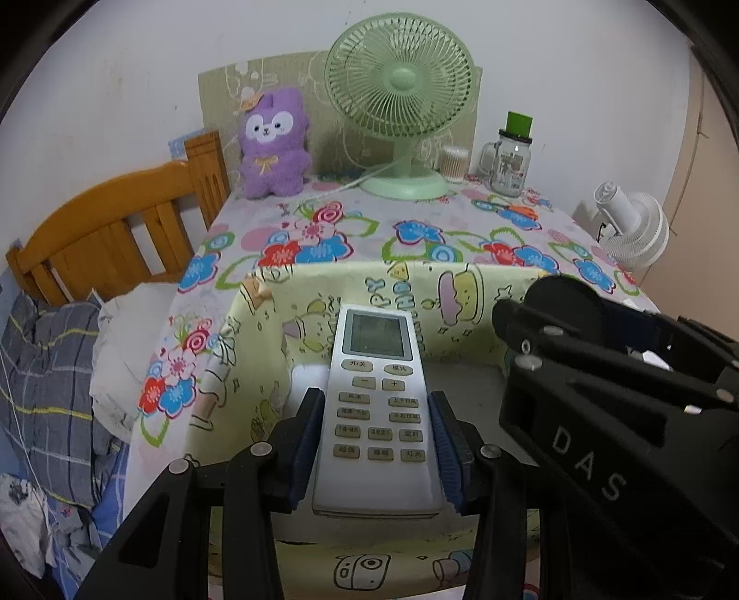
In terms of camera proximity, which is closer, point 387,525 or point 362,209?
point 387,525

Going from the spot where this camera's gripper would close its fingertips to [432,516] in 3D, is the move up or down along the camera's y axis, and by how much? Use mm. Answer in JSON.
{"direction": "down", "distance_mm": 32}

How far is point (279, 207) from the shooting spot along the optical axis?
429 millimetres

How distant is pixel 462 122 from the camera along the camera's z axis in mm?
498

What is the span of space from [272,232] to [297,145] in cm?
19.4

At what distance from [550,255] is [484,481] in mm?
399

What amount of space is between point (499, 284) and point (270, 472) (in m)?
0.16

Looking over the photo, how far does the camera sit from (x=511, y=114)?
38.8 centimetres

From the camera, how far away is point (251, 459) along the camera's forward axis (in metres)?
0.07

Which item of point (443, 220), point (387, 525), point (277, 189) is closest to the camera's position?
point (387, 525)

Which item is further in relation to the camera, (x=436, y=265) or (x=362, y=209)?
(x=362, y=209)

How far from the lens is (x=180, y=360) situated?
221mm

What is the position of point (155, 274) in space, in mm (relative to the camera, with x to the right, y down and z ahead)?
(-591, -132, 601)

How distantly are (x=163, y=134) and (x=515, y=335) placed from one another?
27.42 inches

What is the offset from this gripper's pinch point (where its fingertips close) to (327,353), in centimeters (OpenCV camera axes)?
(-3.1, -1.3, 6.6)

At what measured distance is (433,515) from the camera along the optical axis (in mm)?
80

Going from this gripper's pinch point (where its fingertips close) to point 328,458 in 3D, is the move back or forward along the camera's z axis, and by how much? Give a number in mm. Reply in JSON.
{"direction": "back", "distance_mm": 42}

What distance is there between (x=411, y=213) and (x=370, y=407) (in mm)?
369

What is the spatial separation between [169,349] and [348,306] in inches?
7.96

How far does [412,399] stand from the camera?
113 millimetres

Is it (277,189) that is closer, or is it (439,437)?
(439,437)

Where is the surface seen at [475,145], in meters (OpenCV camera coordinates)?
(0.242, -0.418, 0.541)

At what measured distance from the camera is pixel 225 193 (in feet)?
1.60

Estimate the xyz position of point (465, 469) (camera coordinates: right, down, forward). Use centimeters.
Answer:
(2.6, 4.2, 7.0)

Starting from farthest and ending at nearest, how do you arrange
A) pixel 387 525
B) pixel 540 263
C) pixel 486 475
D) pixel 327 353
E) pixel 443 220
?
pixel 443 220 > pixel 540 263 > pixel 327 353 > pixel 387 525 > pixel 486 475

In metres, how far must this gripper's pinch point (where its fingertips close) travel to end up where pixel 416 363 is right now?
0.03

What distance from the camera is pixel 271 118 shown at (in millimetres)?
382
